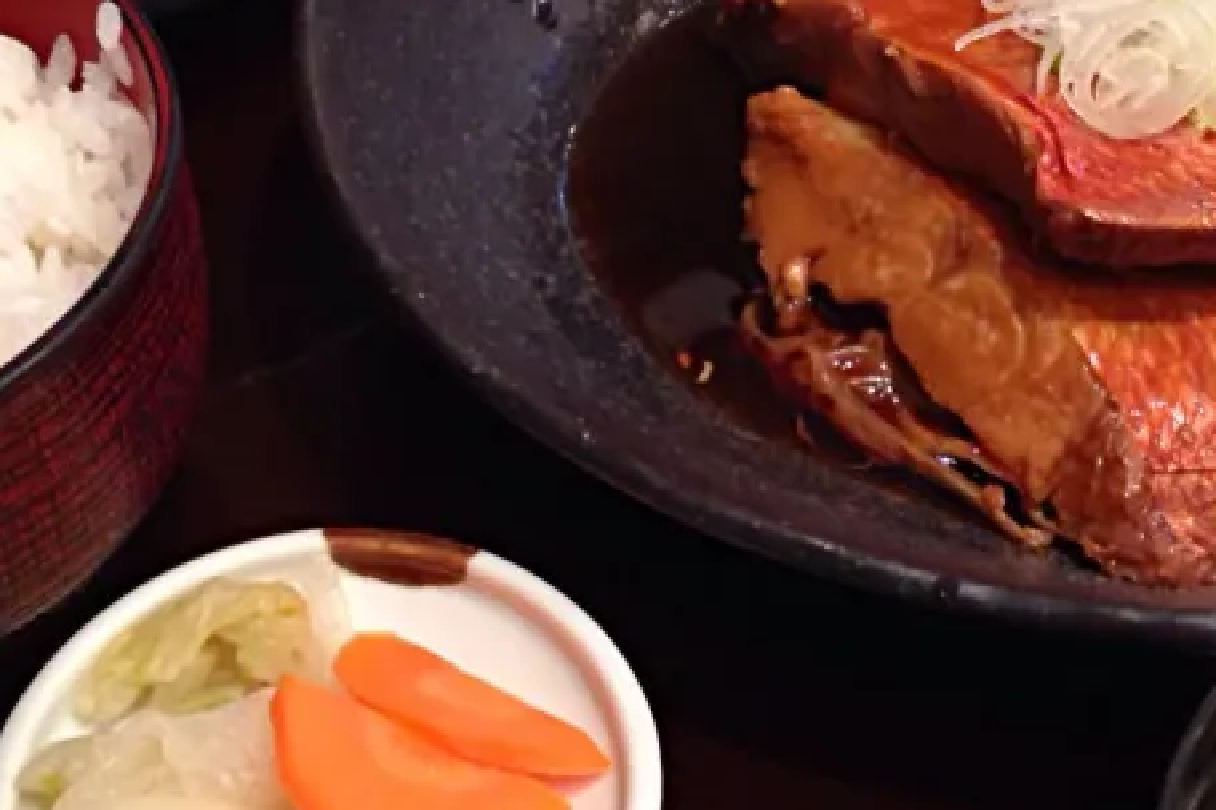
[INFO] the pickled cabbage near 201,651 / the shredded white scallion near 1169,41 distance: 18.9cm.
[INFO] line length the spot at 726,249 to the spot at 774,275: 1.5cm.
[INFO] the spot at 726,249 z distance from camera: 47.7cm.
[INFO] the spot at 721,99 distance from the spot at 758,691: 13.7cm.
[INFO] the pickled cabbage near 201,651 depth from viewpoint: 38.4cm.
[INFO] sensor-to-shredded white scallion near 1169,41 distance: 46.7cm.
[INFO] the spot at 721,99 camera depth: 50.2cm.
